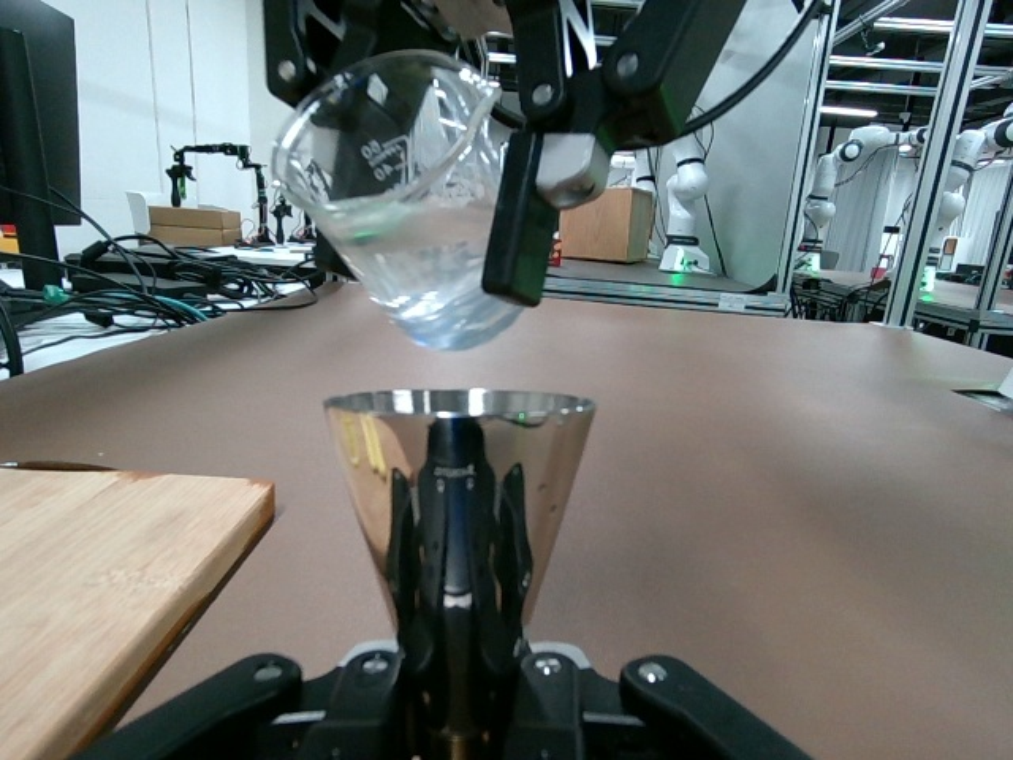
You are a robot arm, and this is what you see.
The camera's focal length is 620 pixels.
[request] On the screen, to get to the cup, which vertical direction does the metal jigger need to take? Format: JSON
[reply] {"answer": "up"}
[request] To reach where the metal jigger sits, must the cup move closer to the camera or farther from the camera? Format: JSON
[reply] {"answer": "closer"}
